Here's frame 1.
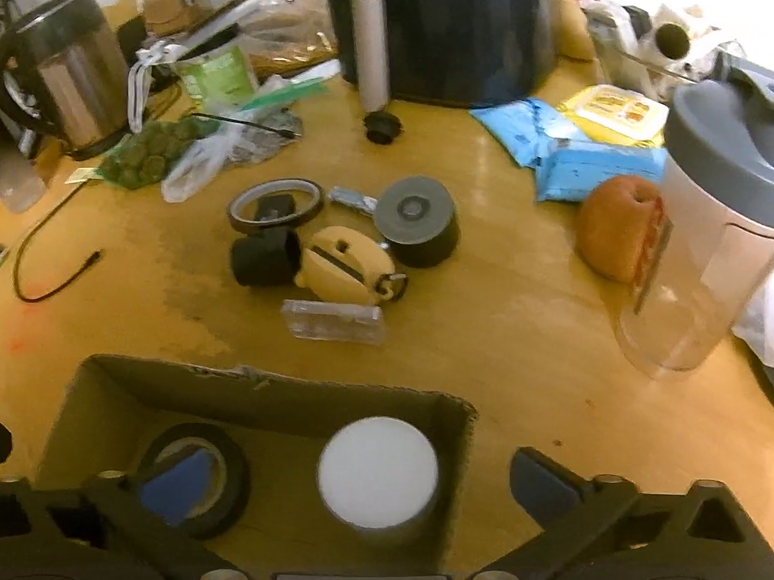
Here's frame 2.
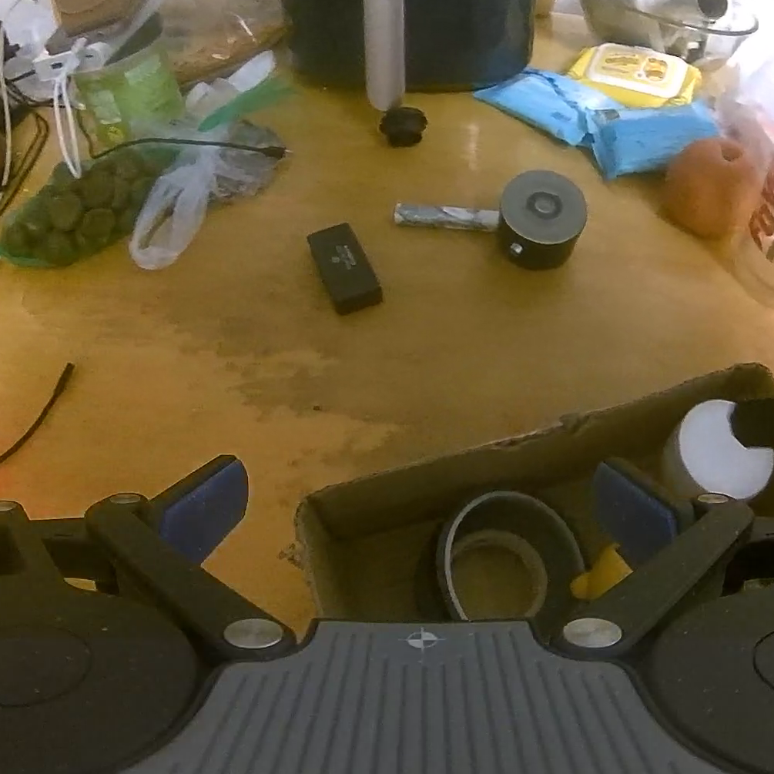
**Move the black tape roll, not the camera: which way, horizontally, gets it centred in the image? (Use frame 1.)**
Right

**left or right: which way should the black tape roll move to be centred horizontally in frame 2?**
Left

